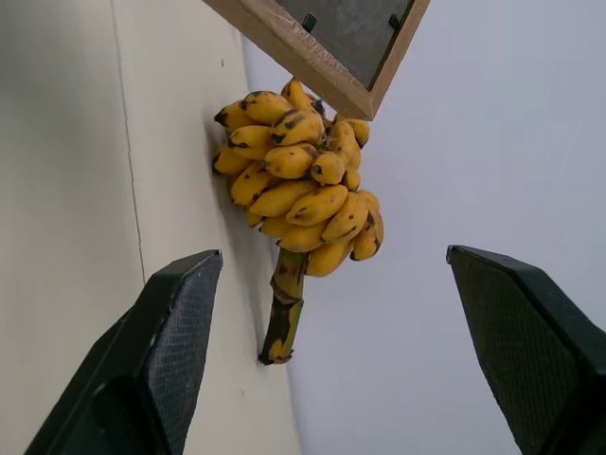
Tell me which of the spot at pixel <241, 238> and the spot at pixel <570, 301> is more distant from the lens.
spot at pixel <241, 238>
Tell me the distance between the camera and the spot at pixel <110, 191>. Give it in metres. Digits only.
0.239
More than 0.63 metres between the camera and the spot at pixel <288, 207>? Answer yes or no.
No
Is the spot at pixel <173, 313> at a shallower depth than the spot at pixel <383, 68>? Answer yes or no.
Yes
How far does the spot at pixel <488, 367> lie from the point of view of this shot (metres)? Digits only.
0.083
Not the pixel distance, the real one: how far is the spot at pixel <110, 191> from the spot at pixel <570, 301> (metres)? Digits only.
0.247
